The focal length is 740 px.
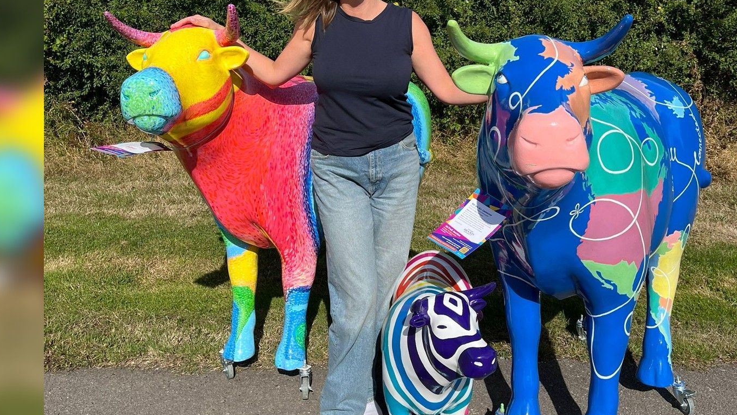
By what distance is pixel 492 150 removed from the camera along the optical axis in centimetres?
271

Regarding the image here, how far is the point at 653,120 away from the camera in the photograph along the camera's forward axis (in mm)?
3368

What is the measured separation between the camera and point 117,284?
17.9 feet

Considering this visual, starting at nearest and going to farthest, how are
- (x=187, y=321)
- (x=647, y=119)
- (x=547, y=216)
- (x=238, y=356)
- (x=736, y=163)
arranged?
(x=547, y=216)
(x=647, y=119)
(x=238, y=356)
(x=187, y=321)
(x=736, y=163)

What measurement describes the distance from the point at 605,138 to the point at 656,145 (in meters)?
0.39

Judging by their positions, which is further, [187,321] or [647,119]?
[187,321]

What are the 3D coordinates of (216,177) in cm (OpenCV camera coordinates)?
(-76, -15, 370)

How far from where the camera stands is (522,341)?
3.25 meters

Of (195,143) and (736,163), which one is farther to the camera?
(736,163)

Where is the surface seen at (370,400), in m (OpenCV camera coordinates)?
(0.01, 0.92, 3.52)

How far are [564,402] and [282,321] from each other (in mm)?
1925

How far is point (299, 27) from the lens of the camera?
328cm

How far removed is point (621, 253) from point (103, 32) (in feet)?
25.4

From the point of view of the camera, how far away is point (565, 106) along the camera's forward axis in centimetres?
245

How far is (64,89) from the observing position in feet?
30.6

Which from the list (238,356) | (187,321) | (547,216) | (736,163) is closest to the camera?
(547,216)

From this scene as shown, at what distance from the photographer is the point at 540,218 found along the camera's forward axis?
2792 mm

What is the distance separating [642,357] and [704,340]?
776mm

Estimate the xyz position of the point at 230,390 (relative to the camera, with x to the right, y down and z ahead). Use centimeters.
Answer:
(-74, 99, 402)

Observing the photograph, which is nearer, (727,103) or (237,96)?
(237,96)

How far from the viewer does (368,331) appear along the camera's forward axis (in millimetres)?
3253

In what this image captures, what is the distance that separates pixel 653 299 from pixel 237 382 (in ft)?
7.44

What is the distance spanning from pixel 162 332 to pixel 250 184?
1.49 metres
